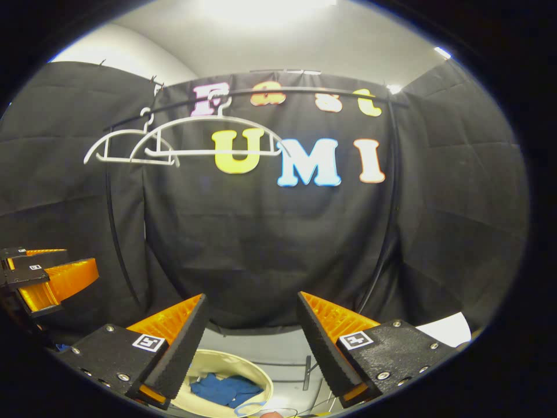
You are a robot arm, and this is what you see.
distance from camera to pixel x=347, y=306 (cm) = 110.4
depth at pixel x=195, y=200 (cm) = 99.9
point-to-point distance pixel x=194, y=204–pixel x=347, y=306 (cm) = 129.8
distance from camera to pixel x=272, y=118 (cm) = 102.9
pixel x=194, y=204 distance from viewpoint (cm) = 100.3
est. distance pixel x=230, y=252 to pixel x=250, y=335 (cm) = 66.0
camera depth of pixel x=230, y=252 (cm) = 99.9
